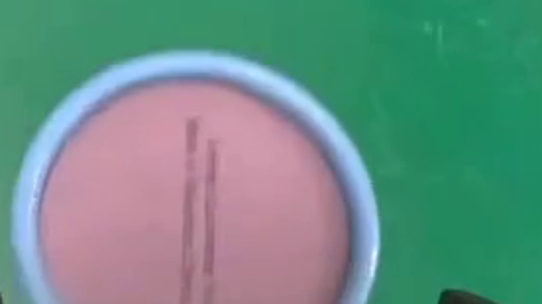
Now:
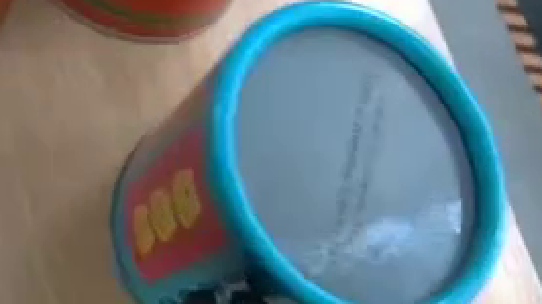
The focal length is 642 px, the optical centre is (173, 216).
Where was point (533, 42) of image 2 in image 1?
out of view
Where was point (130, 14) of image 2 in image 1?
out of view
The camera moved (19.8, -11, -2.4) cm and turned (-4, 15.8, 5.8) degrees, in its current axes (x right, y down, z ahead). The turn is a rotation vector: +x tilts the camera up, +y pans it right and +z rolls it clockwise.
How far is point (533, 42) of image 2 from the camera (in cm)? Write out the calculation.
Match in image 1: out of view, so can't triangulate
Depth ≈ 173.4 cm
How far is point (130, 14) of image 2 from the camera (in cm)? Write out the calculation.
Match in image 1: out of view, so can't triangulate
Depth ≈ 15.5 cm
